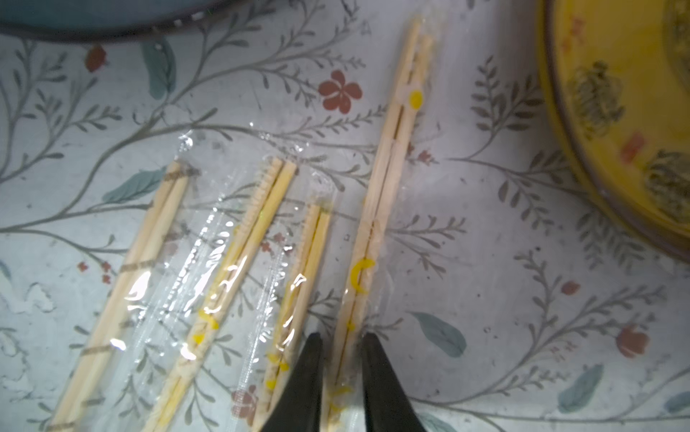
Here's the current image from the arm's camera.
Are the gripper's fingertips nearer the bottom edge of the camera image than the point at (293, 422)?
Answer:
no
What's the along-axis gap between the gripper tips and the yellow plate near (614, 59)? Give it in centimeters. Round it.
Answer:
3 cm
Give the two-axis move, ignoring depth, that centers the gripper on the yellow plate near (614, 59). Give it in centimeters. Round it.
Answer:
9 cm right / 9 cm up
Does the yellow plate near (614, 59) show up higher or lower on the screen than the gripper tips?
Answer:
higher
